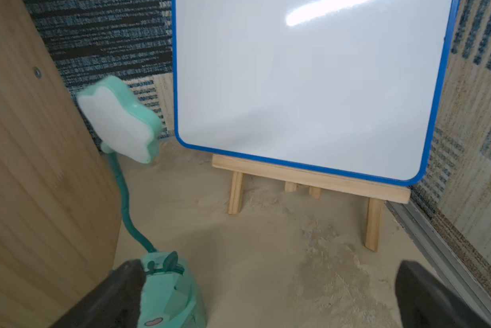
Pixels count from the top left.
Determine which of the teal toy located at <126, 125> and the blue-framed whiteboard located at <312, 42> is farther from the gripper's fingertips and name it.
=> The blue-framed whiteboard
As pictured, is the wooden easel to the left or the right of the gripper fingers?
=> Right
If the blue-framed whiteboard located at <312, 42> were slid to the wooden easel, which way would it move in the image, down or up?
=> Down
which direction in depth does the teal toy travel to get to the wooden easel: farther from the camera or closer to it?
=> Farther
